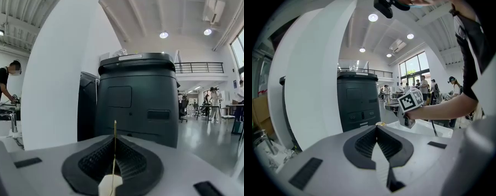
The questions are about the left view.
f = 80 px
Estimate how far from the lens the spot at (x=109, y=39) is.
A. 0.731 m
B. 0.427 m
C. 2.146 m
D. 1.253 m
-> C
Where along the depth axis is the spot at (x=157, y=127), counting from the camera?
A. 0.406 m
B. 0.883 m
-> A
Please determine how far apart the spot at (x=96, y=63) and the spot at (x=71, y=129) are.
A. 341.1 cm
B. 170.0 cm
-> B
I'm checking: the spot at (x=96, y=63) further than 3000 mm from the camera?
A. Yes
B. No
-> B
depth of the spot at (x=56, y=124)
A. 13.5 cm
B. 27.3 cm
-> B
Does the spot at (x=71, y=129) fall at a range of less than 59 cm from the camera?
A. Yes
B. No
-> A
